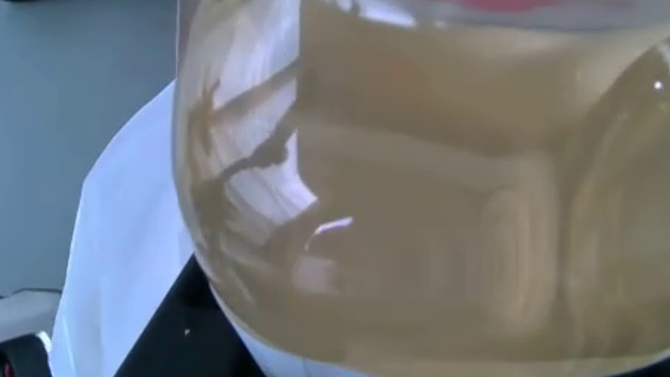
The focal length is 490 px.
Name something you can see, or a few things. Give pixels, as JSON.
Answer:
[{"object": "bottle", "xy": [485, 172]}]

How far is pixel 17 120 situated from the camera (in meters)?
1.184

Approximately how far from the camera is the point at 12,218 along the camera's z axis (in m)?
1.053

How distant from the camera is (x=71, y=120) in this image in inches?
46.37

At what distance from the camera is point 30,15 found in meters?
1.377

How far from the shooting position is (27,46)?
1312 mm

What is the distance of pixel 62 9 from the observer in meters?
1.383

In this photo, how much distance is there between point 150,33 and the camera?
52.00 inches

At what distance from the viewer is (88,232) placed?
0.605 ft
